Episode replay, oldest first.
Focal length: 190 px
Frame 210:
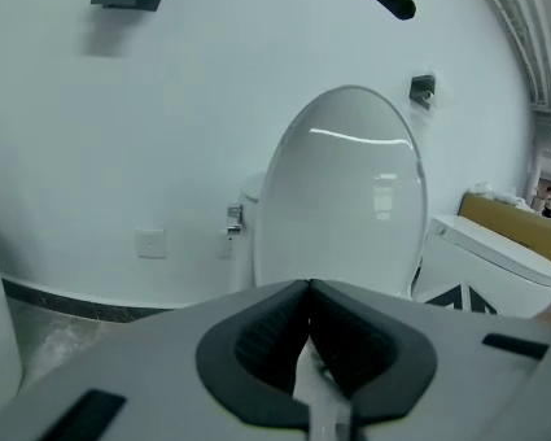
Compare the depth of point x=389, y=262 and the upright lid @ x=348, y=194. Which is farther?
Point x=389, y=262.

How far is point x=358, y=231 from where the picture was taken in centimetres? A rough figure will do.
33 centimetres.

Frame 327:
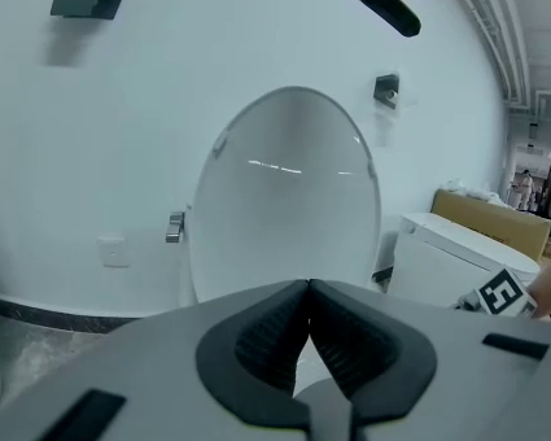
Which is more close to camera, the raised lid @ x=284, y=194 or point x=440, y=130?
The raised lid @ x=284, y=194.

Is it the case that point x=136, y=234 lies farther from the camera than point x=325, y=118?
Yes.

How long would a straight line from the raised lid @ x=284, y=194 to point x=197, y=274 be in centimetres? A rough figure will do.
18 centimetres.

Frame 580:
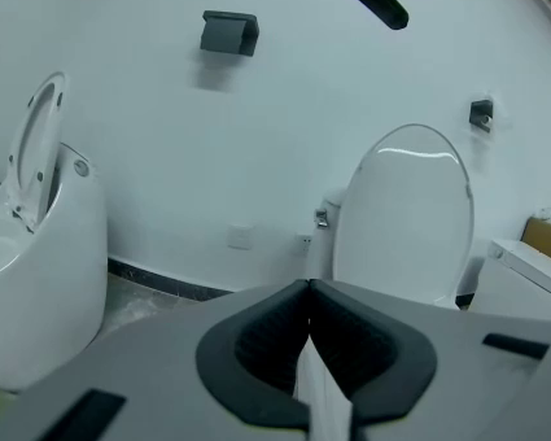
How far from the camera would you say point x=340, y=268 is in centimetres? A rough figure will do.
40 centimetres.

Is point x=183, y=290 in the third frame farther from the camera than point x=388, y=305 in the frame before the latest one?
Yes.

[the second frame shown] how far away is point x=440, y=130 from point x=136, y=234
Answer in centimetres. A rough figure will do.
172 centimetres.

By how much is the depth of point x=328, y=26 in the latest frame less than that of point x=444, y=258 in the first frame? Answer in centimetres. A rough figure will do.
29 centimetres.

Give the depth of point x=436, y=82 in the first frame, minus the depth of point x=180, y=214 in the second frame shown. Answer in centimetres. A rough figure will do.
22 centimetres.

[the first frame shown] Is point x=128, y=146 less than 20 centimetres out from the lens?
No.

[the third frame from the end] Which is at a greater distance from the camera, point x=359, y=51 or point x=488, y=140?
Point x=488, y=140.

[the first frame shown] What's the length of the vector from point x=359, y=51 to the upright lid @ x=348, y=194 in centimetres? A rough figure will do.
62 centimetres.

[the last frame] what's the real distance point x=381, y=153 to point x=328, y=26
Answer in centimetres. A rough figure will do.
60 centimetres.

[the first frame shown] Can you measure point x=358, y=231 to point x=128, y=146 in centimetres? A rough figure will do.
61 centimetres.

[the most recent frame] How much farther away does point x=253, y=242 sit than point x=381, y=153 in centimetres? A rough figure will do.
43 centimetres.

